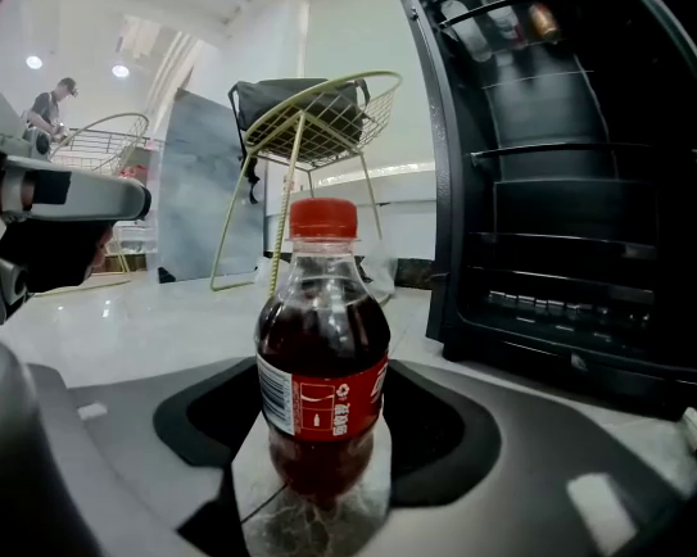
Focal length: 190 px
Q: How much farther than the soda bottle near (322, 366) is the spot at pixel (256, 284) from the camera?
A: 577 mm
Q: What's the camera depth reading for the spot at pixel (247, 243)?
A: 862 mm
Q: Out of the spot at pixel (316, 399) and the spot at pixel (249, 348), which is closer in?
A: The spot at pixel (316, 399)
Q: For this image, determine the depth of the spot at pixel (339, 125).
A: 406 mm
